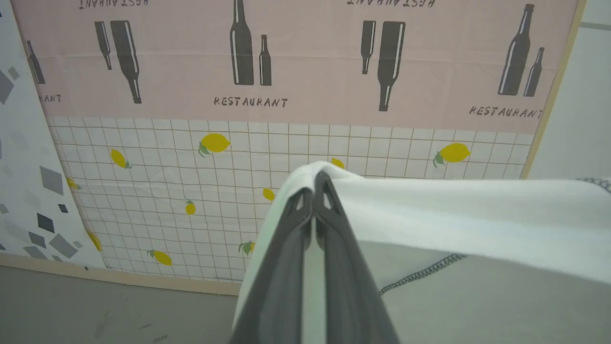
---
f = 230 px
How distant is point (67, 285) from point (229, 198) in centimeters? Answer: Straight line: 80.0 centimetres.
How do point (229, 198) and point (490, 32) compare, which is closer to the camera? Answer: Point (490, 32), it seems.
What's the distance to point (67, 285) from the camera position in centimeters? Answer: I'd estimate 84.3 centimetres.
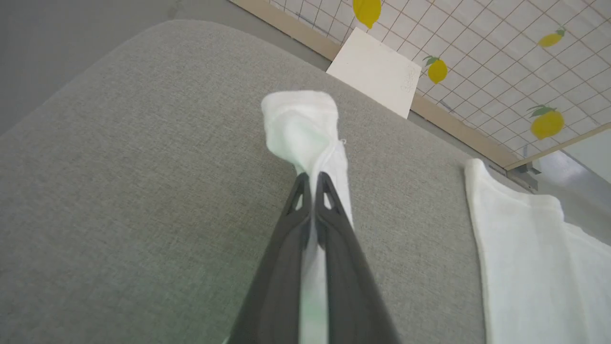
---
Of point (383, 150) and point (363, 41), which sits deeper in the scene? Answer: Point (363, 41) is farther.
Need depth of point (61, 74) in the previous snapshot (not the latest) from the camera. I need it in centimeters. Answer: The depth is 56.2 centimetres.
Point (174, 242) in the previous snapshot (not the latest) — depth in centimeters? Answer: It's 74.4 centimetres away.
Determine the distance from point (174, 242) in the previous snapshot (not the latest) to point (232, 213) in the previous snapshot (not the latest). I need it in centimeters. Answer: It's about 23.7 centimetres.
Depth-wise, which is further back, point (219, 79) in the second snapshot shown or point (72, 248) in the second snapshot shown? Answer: It would be point (219, 79) in the second snapshot shown.
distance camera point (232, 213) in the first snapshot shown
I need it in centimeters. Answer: The camera is 68.7 centimetres from point (232, 213) in the first snapshot shown.
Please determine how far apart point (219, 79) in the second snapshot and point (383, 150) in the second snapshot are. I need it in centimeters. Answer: roughly 15.8 centimetres
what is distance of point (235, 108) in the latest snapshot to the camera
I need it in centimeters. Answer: About 19.3 centimetres from the camera.
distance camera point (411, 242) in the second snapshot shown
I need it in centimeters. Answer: Point (411, 242) in the second snapshot shown sits about 17.5 centimetres away.
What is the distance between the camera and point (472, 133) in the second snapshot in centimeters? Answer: Roughly 75.8 centimetres from the viewpoint.
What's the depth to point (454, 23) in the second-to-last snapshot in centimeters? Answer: That's 47.8 centimetres.
